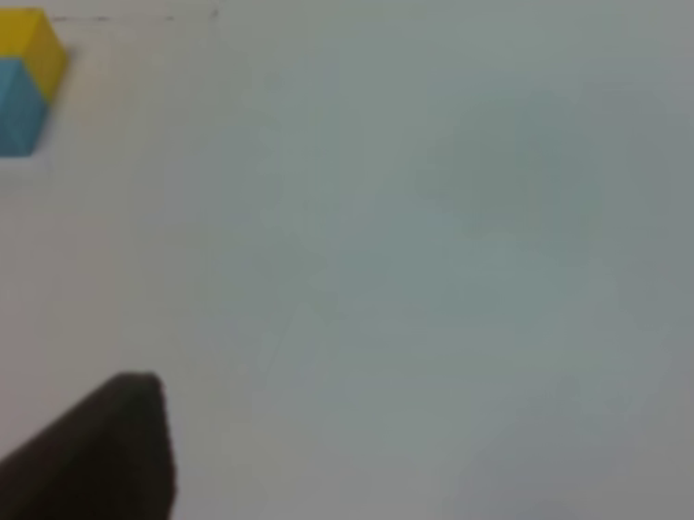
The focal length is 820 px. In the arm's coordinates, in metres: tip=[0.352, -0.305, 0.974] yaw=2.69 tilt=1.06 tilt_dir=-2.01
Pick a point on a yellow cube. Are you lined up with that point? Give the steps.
Yellow cube: pixel (25, 39)
Spot straight below the gripper: below the image
Offset right in the image ≈ -0.194 m
Offset up in the image ≈ 0.254 m
Image right, in the arm's axes = (cos(yaw), sin(yaw)) = (cos(2.69), sin(2.69)) = (-0.900, 0.436)
Image up, in the arm's axes = (-sin(yaw), cos(yaw)) = (-0.436, -0.900)
Move = offset right × image right + offset up × image up = -0.194 × (-0.900, 0.436) + 0.254 × (-0.436, -0.900) = (0.064, -0.313) m
New position = tip + move = (0.352, -0.305) + (0.064, -0.313) = (0.416, -0.618) m
Length of the move = √(0.064² + (-0.313)²) = 0.319 m
Lined up (within 0.02 m)? 0.319 ≥ 0.02, so no
